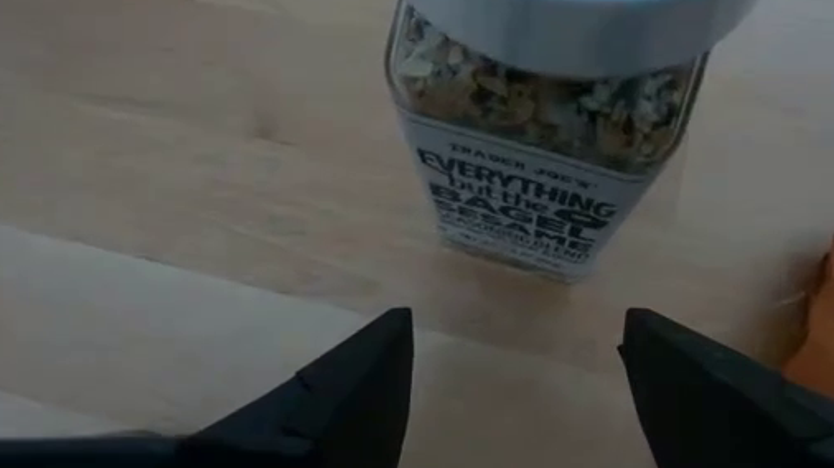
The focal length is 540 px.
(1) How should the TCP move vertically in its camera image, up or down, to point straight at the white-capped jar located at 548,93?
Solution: Up from the camera's view.
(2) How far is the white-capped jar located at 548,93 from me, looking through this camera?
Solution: The depth is 2.7 in.
